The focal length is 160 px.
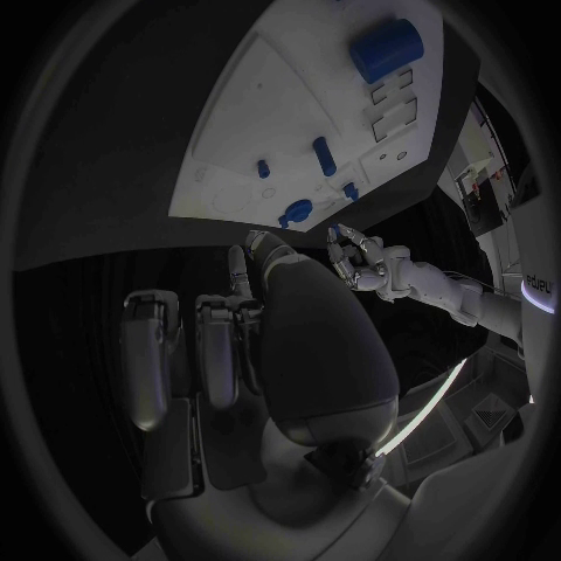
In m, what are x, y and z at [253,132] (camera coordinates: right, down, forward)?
(-0.023, -0.113, 0.124)

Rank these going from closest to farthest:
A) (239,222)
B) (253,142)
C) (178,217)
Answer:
(253,142), (178,217), (239,222)

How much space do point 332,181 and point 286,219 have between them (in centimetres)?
11.6

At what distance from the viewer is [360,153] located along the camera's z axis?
0.203 m

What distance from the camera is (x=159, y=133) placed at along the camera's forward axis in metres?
0.099

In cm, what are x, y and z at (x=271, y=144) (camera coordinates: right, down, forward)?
(-0.5, -11.6, 14.5)

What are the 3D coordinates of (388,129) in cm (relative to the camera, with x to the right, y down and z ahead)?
(14.5, -15.7, 13.7)

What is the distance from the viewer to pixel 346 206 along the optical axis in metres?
0.397

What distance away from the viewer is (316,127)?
0.448ft

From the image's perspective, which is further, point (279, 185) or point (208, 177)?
point (279, 185)

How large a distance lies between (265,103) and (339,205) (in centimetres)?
32.9

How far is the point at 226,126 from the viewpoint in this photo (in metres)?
0.109

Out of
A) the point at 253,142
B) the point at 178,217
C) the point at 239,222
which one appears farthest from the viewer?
the point at 239,222

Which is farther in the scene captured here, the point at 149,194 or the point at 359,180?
the point at 359,180

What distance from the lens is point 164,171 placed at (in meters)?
0.137

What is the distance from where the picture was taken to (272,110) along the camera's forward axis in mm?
108

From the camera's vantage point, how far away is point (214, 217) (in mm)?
259

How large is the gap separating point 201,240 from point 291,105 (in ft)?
0.912

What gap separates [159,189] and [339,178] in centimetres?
28.8

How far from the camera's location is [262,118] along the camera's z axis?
113mm

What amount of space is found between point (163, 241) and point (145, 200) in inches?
4.35

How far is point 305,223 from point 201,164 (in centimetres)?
33.3
